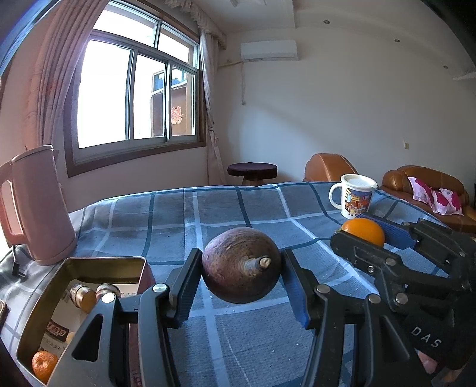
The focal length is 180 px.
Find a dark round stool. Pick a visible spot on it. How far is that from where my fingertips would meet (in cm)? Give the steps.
Where the fingertips would meet: at (239, 253), depth ~ 13.1 cm
Dark round stool: at (253, 172), depth ~ 210.3 cm
Forward = object depth - fingertip depth = 210.3 - 13.1 = 197.2 cm
Right of the fingertips ~ 16.2 cm
Down from the fingertips ~ -41.2 cm
Straight-line distance = sqrt(forward**2 + right**2 + down**2) = sqrt(197.2**2 + 16.2**2 + (-41.2)**2) = 202.1 cm
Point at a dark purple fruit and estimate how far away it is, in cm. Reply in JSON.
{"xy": [240, 261], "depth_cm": 9.3}
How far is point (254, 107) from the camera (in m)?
2.319
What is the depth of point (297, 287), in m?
0.080
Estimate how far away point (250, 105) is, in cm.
232.5
